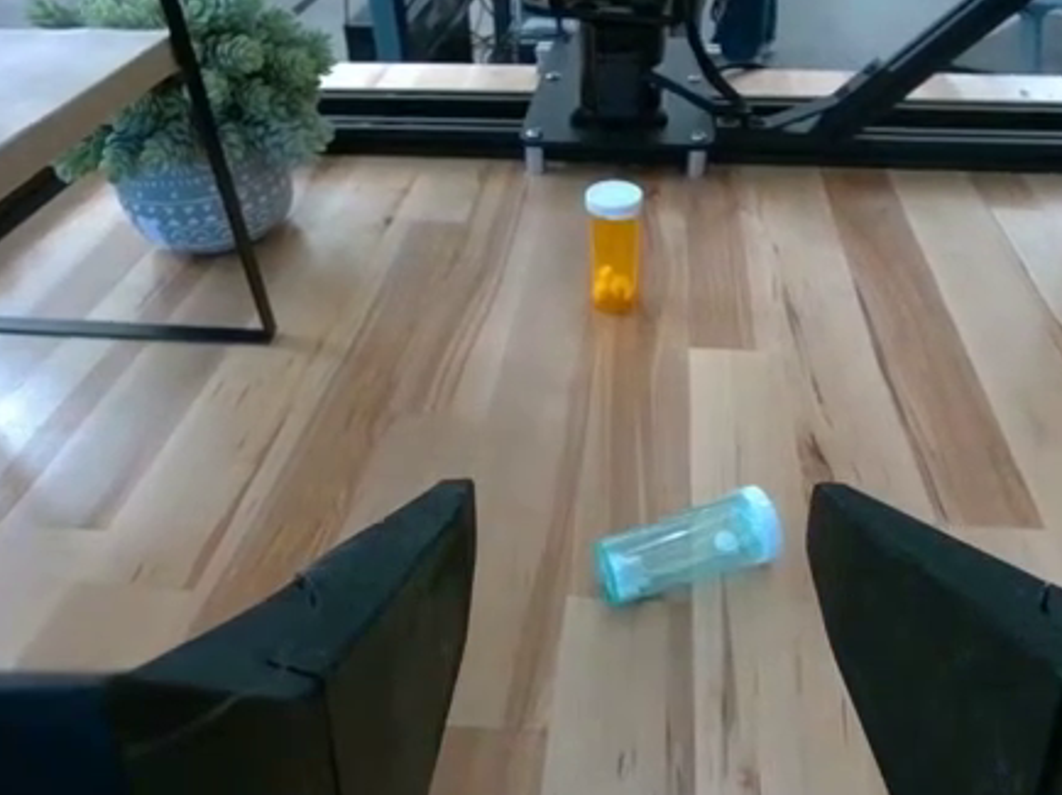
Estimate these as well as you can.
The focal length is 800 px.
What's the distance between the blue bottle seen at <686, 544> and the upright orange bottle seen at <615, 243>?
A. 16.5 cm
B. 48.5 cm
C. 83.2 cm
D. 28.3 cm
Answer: A
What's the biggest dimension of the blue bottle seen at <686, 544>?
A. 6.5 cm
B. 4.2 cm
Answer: A
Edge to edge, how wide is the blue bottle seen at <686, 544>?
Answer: 2.3 cm
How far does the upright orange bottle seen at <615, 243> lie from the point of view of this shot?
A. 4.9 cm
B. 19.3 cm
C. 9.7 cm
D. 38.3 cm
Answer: D
